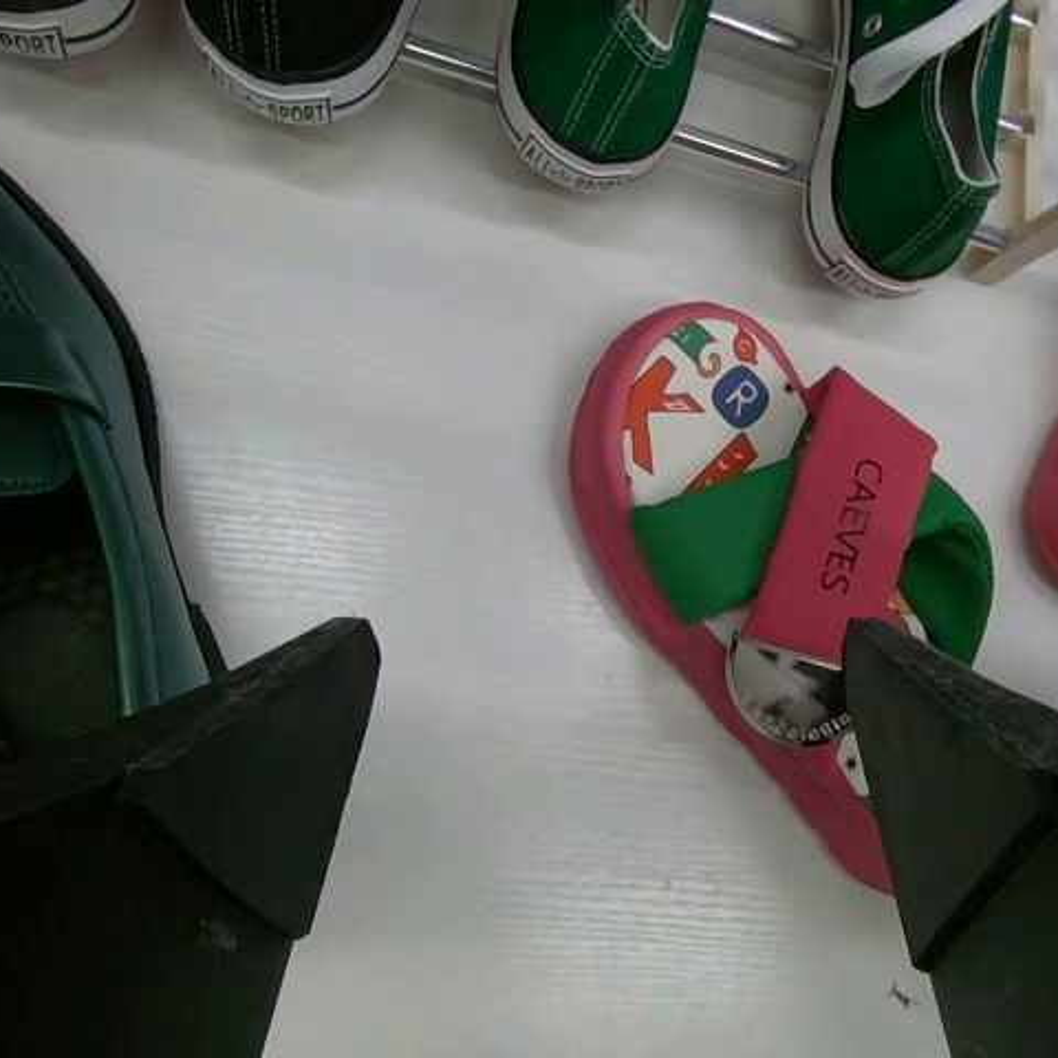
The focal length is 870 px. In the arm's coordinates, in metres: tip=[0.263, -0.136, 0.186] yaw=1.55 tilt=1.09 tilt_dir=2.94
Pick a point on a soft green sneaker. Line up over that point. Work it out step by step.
Soft green sneaker: at (902, 186)
Spot straight below the gripper: (468, 664)
Gap right in the image ≈ 0.139 m
Gap up in the image ≈ 0.169 m
Image right, in the arm's axes = (cos(yaw), sin(yaw)) = (cos(1.55), sin(1.55)) = (0.021, 1.000)
Image up, in the arm's axes = (-sin(yaw), cos(yaw)) = (-1.000, 0.021)
Move = gap right × image right + gap up × image up = 0.139 × (0.021, 1.000) + 0.169 × (-1.000, 0.021) = (-0.166, 0.143) m
Target = tip + move = (0.263, -0.136) + (-0.166, 0.143) = (0.097, 0.007) m
Distance to move = √((-0.166)² + 0.143²) = 0.219 m
Lined up already (within 0.02 m)? 0.219 ≥ 0.02, so no
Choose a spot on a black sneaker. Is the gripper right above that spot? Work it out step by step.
Black sneaker: at (298, 60)
Spot straight below the gripper: (468, 664)
Gap right in the image ≈ -0.067 m
Gap up in the image ≈ 0.179 m
Image right, in the arm's axes = (cos(yaw), sin(yaw)) = (cos(1.55), sin(1.55)) = (0.021, 1.000)
Image up, in the arm's axes = (-sin(yaw), cos(yaw)) = (-1.000, 0.021)
Move = gap right × image right + gap up × image up = -0.067 × (0.021, 1.000) + 0.179 × (-1.000, 0.021) = (-0.180, -0.063) m
Target = tip + move = (0.263, -0.136) + (-0.180, -0.063) = (0.083, -0.199) m
Distance to move = √((-0.180)² + (-0.063)²) = 0.191 m
Lined up (within 0.02 m)? 0.191 ≥ 0.02, so no
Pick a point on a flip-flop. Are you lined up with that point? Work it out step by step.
Flip-flop: at (750, 527)
Spot straight below the gripper: (468, 664)
Gap right in the image ≈ 0.088 m
Gap up in the image ≈ 0.046 m
Image right, in the arm's axes = (cos(yaw), sin(yaw)) = (cos(1.55), sin(1.55)) = (0.021, 1.000)
Image up, in the arm's axes = (-sin(yaw), cos(yaw)) = (-1.000, 0.021)
Move = gap right × image right + gap up × image up = 0.088 × (0.021, 1.000) + 0.046 × (-1.000, 0.021) = (-0.044, 0.089) m
Target = tip + move = (0.263, -0.136) + (-0.044, 0.089) = (0.219, -0.047) m
Distance to move = √((-0.044)² + 0.089²) = 0.099 m
Lined up (within 0.02 m)? 0.099 ≥ 0.02, so no
